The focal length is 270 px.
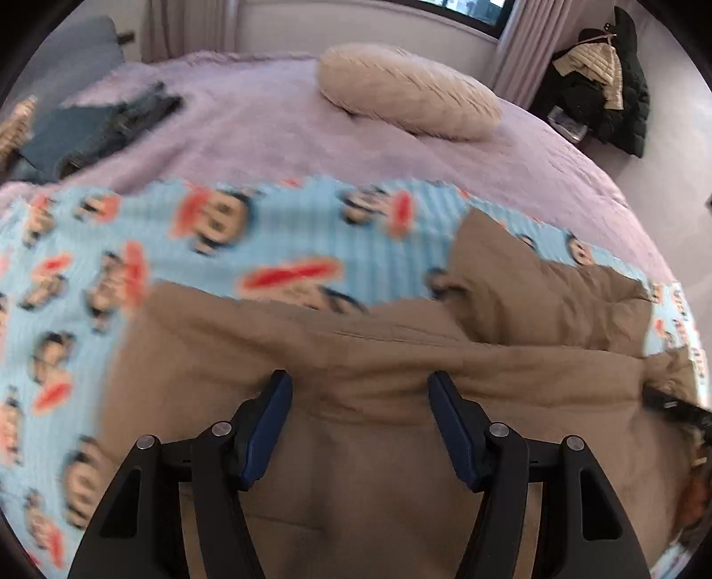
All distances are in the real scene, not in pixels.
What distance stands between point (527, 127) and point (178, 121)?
0.912 metres

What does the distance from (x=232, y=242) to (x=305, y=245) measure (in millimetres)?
57

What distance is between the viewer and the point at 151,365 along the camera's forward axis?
0.104 meters

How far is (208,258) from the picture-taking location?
179 mm

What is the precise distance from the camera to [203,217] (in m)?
0.192

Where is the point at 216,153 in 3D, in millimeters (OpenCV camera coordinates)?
(-172, -183, 264)

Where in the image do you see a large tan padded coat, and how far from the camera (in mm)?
(365, 445), 104 mm

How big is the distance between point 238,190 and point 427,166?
216 mm

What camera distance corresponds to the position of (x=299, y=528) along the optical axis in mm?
82

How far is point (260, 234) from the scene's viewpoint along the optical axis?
0.196m

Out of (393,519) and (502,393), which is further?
(502,393)

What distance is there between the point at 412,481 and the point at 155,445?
9.8 cm

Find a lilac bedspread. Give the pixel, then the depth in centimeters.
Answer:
(276, 134), 30.1 centimeters

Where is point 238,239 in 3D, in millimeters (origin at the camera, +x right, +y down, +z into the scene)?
(-92, -49, 192)

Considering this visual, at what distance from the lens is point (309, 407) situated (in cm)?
11.3

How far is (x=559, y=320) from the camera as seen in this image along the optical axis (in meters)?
0.128

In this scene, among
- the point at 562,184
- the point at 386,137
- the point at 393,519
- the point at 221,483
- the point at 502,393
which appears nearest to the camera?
the point at 221,483

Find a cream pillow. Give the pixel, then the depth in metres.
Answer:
(409, 94), 0.302 metres

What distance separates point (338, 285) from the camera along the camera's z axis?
0.187 metres

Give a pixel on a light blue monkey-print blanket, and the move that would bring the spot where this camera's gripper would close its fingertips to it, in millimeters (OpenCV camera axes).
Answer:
(213,231), offset (-114, -92, 61)

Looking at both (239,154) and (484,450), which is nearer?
(484,450)
